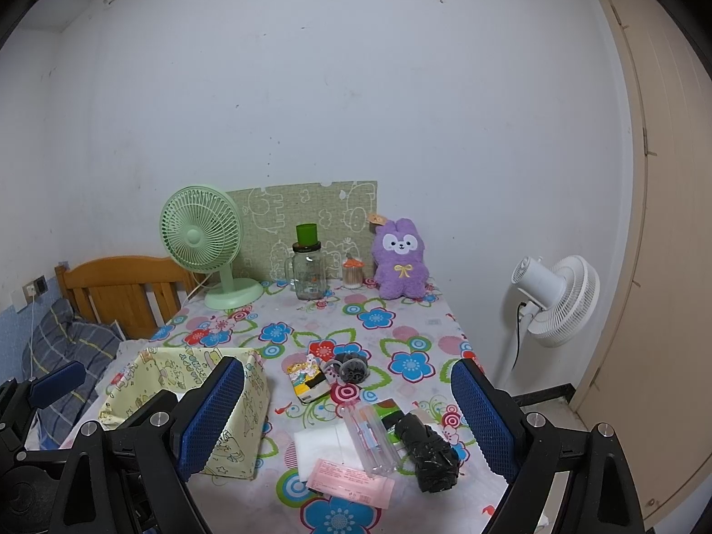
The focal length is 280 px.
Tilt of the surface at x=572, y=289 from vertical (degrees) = 30°
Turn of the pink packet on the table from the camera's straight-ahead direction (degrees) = 74°
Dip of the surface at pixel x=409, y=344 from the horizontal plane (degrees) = 0°
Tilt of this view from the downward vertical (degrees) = 70°
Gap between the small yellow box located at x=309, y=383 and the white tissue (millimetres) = 72 millimetres
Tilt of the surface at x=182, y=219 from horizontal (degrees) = 83°
